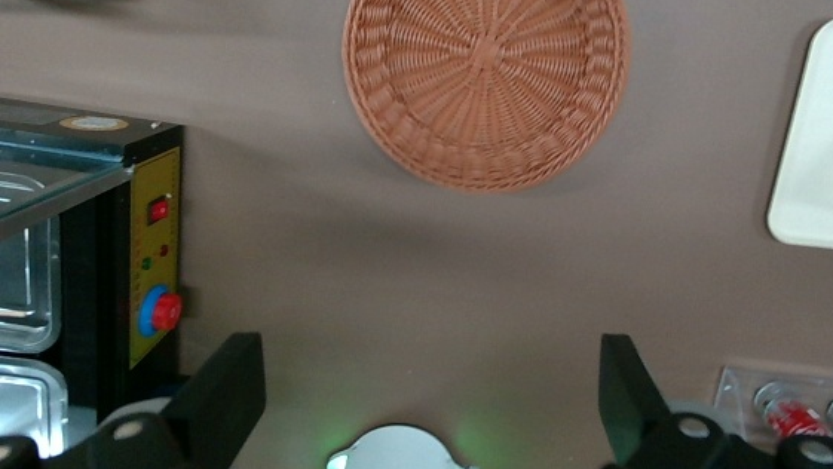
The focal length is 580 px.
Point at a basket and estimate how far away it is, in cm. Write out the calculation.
Pixel: (486, 36)
Edges: (343, 46), (628, 46)
Apparent size = 628 - 343 = 285 px
Real size ≈ 29.2 cm
Distance = focal length · real size / apparent size = 580 · 29.2 / 285 = 59.4 cm
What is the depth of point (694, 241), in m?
0.698
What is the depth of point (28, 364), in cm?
60.1
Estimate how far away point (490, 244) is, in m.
0.700
